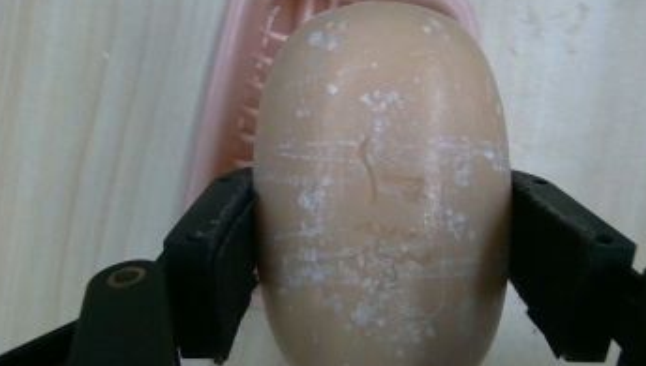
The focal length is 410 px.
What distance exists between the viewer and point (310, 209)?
0.077m

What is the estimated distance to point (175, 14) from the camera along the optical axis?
16.8cm

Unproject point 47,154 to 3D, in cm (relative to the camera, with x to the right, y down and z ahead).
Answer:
(-11.5, -1.2, 17.4)

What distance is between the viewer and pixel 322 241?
0.253 feet

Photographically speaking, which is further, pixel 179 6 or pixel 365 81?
pixel 179 6

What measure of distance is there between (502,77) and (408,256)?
0.118 m

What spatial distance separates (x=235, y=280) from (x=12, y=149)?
0.153m

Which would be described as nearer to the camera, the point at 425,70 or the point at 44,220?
the point at 425,70

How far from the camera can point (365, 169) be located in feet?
0.246

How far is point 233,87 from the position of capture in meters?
0.152

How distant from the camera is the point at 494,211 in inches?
3.16

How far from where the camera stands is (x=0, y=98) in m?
0.174

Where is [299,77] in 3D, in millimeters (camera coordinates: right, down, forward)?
(-5, -21, 80)

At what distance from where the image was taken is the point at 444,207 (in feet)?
0.248

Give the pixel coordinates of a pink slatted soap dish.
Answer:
[254,87]

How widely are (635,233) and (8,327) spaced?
0.265 metres

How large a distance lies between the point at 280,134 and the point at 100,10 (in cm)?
13.7
